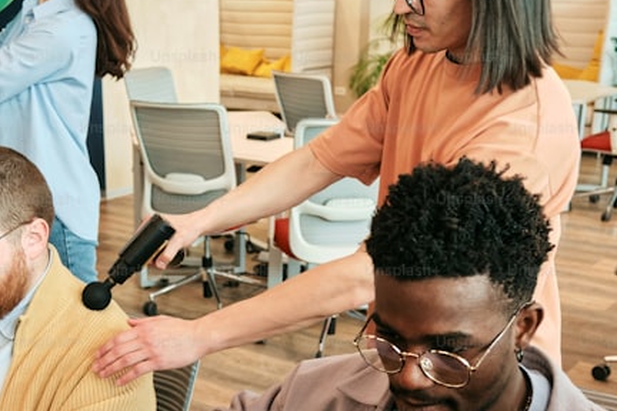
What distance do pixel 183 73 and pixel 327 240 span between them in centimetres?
345

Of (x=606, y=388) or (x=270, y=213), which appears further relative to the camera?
(x=606, y=388)

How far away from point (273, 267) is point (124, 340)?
316 cm

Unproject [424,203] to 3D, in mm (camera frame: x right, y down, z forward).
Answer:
(135, -1, 1194)

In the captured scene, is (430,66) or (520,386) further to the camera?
(430,66)

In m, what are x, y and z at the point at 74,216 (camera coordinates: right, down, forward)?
(-0.68, 0.03, 2.80)

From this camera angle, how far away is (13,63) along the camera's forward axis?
8.51 feet

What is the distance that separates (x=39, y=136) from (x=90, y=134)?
4.07 metres

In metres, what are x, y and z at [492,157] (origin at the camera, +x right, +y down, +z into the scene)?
(0.28, -0.07, 1.58)

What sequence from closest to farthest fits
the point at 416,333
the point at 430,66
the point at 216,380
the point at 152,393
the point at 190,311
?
the point at 416,333
the point at 152,393
the point at 430,66
the point at 216,380
the point at 190,311

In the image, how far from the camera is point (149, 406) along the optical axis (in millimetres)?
1539

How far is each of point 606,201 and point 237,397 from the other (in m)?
6.42

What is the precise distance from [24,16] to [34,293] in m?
1.32

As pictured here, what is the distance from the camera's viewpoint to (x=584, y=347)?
457cm

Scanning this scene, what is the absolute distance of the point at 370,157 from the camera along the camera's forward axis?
2.02 metres

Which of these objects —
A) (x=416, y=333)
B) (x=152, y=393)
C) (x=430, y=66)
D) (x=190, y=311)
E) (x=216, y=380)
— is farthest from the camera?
(x=190, y=311)

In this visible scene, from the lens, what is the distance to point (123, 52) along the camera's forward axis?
112 inches

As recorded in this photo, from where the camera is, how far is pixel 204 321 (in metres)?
1.54

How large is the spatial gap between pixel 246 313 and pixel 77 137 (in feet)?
4.66

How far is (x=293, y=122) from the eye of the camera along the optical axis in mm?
5798

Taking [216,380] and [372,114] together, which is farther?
[216,380]

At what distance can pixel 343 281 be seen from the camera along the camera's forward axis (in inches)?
61.9

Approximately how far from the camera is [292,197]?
205cm
